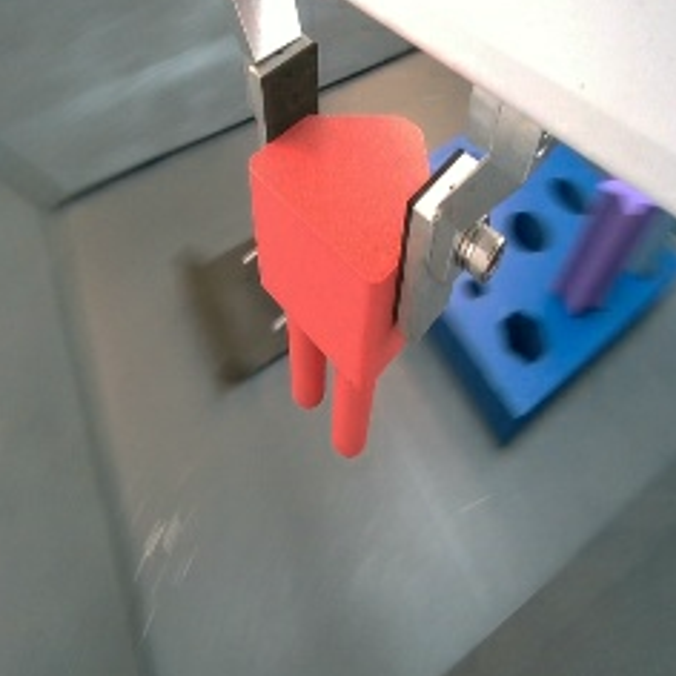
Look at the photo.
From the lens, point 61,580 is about 32 cm away.
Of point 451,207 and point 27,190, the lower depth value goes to point 451,207.
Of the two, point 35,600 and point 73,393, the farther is point 73,393.
